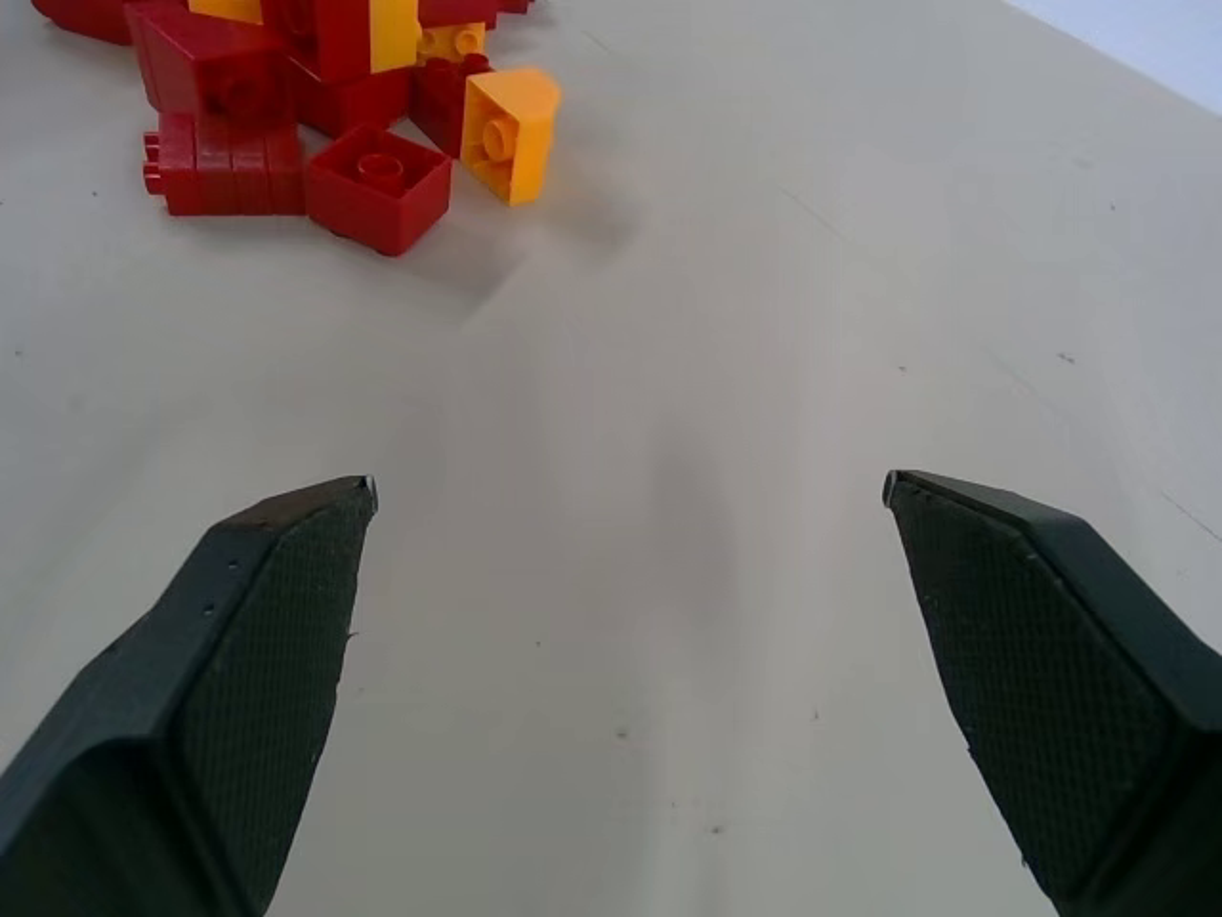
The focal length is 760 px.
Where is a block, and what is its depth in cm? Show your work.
Pixel: (375, 186)
Endpoints: (310, 162), (441, 215)
Apparent size = sqrt((441 - 310)**2 + (215 - 162)**2) = 141 px
Physical size ~ 3.8 cm
Depth = focal length * physical size / apparent size = 760 * 3.8 / 141 = 20.5 cm
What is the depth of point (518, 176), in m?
0.240
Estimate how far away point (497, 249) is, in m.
0.239
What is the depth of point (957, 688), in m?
0.085
